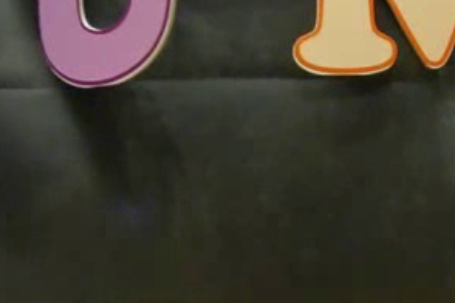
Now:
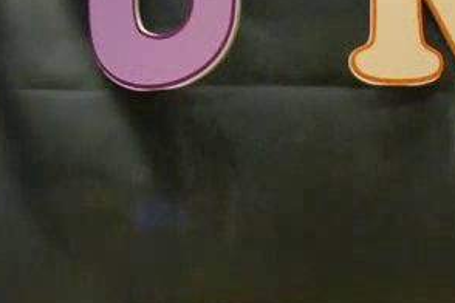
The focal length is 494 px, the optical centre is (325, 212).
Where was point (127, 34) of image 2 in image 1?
[71, 30]
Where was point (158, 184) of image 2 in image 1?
[104, 184]
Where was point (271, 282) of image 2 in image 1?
[220, 285]
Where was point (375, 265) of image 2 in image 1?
[328, 267]
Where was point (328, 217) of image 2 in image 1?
[277, 216]
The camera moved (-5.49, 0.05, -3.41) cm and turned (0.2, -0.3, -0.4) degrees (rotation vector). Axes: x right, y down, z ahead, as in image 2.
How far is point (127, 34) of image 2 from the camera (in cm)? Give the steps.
Same point in image 1: (71, 30)
Lens distortion: too large to triangulate
Estimated depth ≈ 53.8 cm
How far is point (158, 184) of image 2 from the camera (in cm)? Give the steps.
Same point in image 1: (104, 184)
Lens distortion: too large to triangulate
Estimated depth ≈ 57.9 cm
